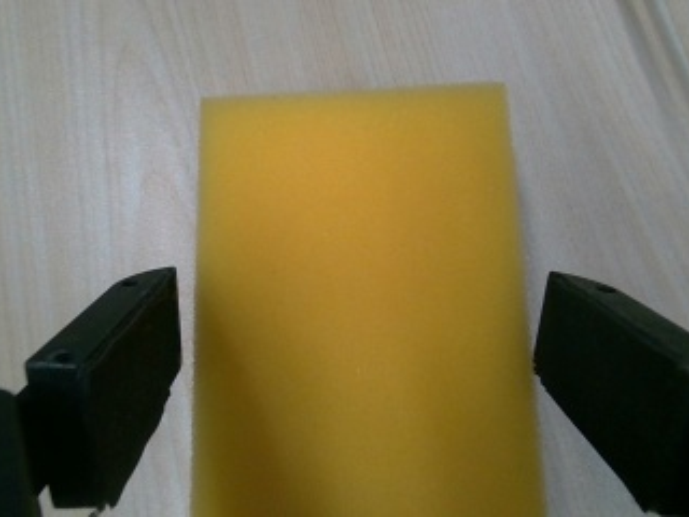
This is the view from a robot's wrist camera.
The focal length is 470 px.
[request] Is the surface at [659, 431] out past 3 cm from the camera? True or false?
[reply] True
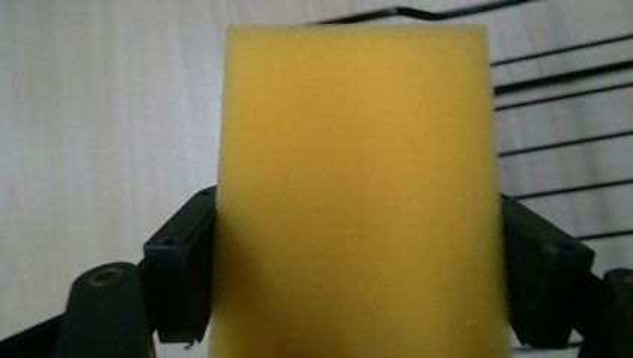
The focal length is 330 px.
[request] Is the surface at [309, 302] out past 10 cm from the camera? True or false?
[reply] False
